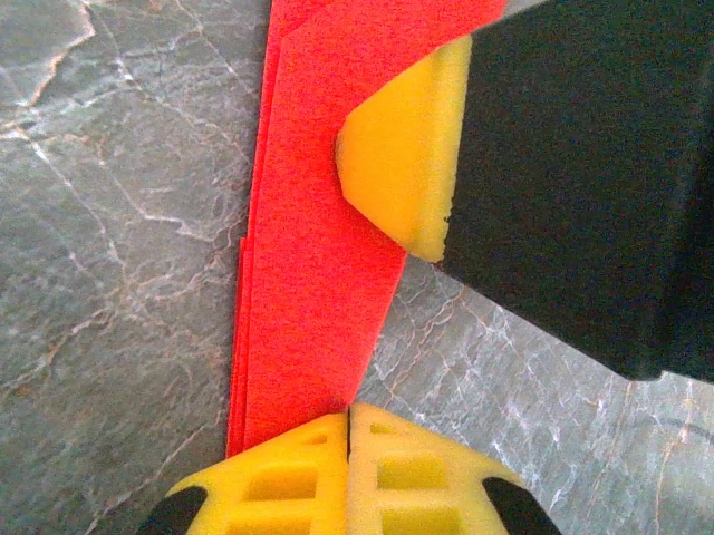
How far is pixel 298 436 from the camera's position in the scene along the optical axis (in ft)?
0.255

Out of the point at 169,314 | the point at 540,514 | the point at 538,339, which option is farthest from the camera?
the point at 538,339

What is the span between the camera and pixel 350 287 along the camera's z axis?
0.096 metres

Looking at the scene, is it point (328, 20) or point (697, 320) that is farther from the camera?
point (328, 20)

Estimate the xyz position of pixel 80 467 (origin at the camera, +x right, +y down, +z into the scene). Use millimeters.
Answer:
(-42, 31, 67)

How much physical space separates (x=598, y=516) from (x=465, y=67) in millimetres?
188

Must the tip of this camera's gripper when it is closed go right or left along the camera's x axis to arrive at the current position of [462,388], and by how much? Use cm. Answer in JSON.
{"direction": "right", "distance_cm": 3.0}

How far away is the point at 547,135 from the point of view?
2.37 inches

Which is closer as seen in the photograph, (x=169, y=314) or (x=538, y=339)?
(x=169, y=314)

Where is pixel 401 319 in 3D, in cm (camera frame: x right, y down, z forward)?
(1.2, 1.3, 10.9)

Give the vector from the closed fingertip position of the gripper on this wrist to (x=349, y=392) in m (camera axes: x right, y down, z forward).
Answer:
(-0.002, -0.008, 0.001)

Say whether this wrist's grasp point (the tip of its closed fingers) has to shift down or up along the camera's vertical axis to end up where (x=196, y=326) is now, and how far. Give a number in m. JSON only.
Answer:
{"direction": "up", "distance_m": 0.024}

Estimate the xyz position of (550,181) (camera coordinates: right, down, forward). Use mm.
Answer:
(28, -12, 61)

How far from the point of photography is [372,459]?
69mm

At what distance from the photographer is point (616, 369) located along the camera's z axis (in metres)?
0.062

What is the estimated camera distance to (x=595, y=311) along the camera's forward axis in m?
0.061

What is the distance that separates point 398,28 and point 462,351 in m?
0.085

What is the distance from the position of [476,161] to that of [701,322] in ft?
0.126

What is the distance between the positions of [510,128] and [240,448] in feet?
0.237

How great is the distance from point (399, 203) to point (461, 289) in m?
0.056

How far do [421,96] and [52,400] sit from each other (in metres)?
0.073

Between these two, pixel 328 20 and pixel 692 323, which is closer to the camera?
pixel 692 323

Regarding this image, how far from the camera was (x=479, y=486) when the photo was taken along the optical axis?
0.060 m

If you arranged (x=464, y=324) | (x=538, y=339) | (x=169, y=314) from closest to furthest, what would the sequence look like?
(x=169, y=314) < (x=464, y=324) < (x=538, y=339)

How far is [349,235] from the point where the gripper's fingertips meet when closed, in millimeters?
42

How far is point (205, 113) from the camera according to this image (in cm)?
8.0

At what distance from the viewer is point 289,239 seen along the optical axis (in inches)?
3.48
